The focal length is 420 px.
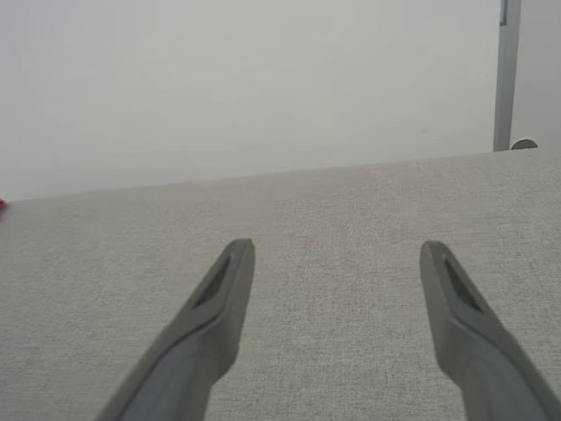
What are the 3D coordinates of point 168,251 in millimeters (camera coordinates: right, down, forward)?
(-93, 34, 374)

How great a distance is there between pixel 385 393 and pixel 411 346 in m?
0.032

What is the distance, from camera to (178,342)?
0.267ft

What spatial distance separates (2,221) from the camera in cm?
52.0

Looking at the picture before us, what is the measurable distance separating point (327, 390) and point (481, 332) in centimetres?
17.3

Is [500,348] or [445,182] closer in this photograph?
[500,348]

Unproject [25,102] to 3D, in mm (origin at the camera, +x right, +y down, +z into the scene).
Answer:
(-395, -169, 685)

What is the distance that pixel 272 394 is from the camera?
0.240 meters

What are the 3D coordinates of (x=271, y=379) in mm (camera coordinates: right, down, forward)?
(-5, 95, 247)

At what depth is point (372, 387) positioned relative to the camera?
230 millimetres

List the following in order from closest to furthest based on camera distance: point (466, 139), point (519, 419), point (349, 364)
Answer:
point (519, 419) < point (349, 364) < point (466, 139)

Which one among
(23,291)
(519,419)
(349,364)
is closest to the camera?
(519,419)

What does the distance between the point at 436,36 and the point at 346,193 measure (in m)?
0.313

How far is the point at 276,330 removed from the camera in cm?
27.5

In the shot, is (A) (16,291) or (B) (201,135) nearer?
(A) (16,291)

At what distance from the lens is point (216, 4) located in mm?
573

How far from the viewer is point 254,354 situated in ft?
0.864

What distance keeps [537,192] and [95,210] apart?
0.446 meters

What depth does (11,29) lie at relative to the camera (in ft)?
2.032

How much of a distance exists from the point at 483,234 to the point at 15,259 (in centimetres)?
41.5

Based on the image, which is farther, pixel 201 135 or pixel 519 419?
pixel 201 135

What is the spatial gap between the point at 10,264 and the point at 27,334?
119 mm

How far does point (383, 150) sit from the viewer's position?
0.660m
